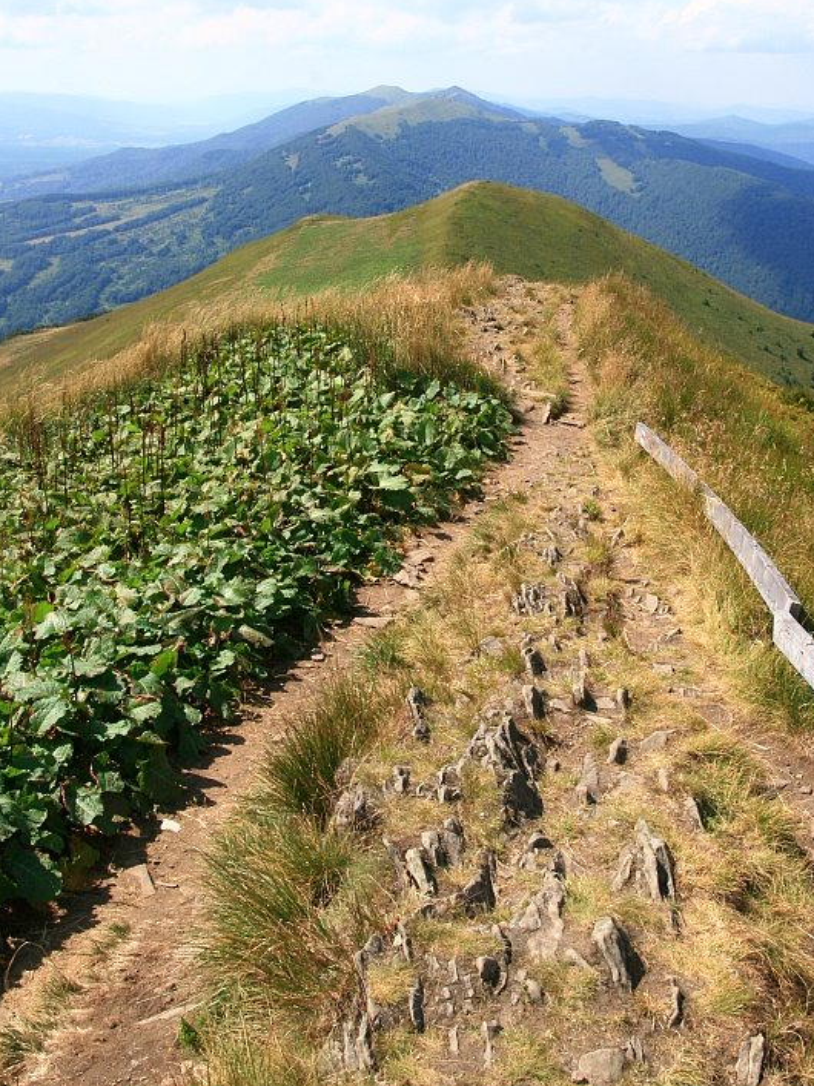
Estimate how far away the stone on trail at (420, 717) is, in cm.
613.7
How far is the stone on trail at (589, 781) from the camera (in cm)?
540.6
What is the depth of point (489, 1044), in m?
3.852
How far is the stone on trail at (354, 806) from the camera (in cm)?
522.3
